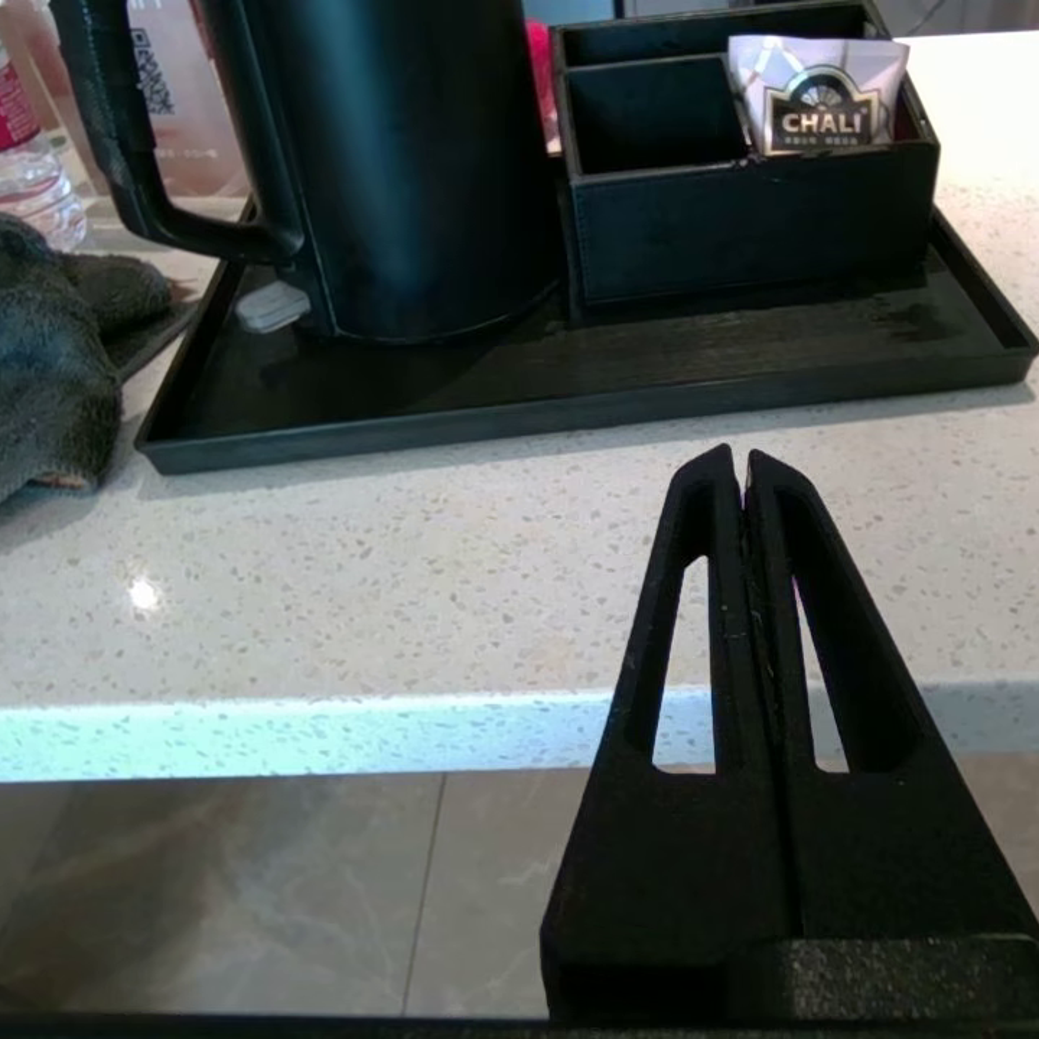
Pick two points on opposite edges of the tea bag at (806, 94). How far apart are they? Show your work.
Physical size ≈ 7.1 cm
Opposite edges: (742, 94), (898, 94)
Size in the image = 898 - 742 = 156 px
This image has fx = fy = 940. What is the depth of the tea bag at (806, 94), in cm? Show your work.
Depth = focal length * physical size / size in the image = 940 * 7.1 / 156 = 42.8 cm
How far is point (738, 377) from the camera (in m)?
0.367
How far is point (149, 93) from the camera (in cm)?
55.0
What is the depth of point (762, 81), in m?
0.420
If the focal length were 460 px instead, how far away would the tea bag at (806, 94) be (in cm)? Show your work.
Depth = focal length * physical size / size in the image = 460 * 7.1 / 156 = 20.9 cm
